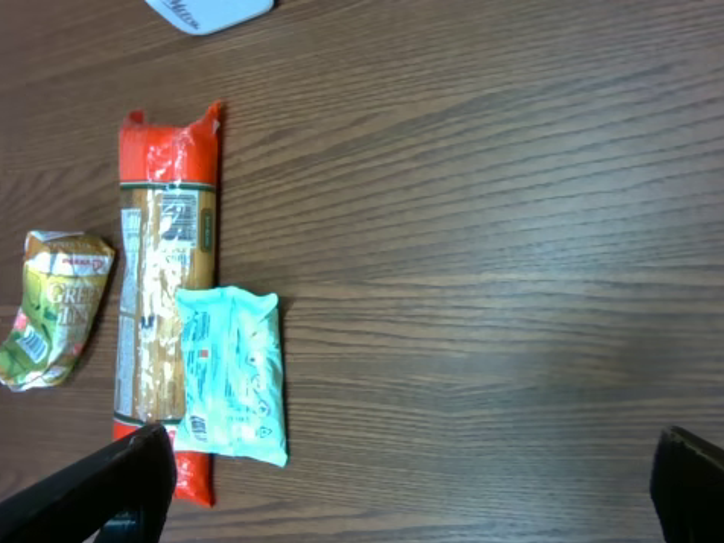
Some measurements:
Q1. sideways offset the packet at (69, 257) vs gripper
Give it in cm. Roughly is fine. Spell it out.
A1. left: twenty-eight centimetres

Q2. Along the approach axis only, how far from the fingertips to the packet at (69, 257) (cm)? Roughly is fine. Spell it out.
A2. twenty-nine centimetres

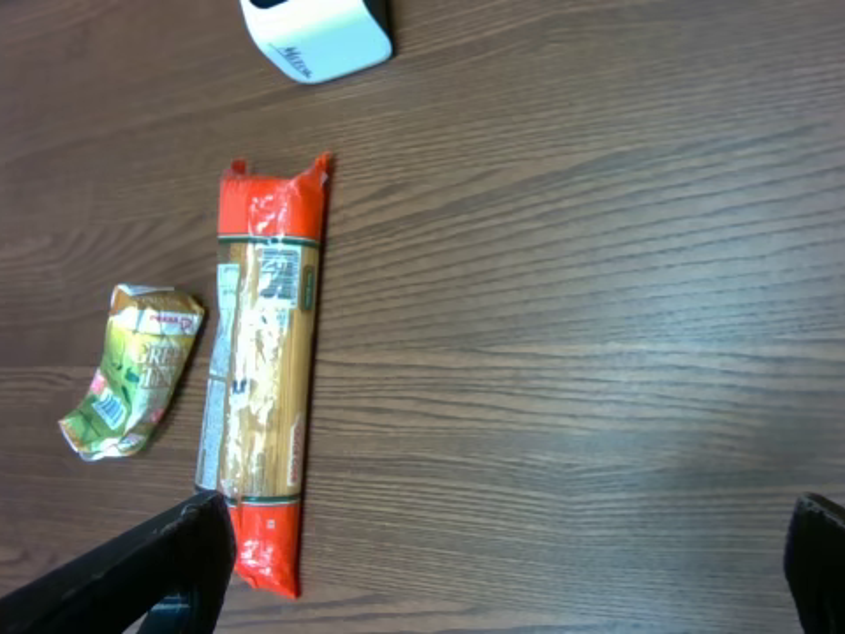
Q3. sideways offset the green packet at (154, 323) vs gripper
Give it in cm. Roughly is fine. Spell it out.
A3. left: twenty-six centimetres

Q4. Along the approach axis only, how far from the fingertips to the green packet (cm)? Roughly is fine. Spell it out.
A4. thirty-one centimetres

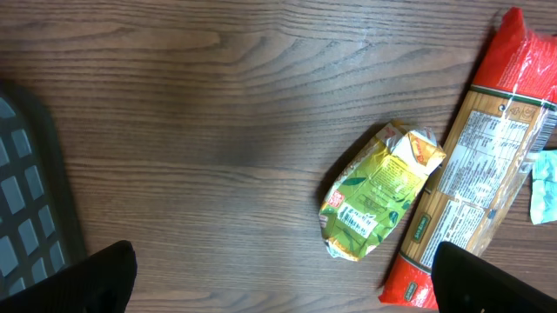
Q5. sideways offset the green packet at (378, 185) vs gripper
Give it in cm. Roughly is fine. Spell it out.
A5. right: nine centimetres

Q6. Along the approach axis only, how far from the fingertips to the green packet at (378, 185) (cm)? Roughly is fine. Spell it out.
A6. fourteen centimetres

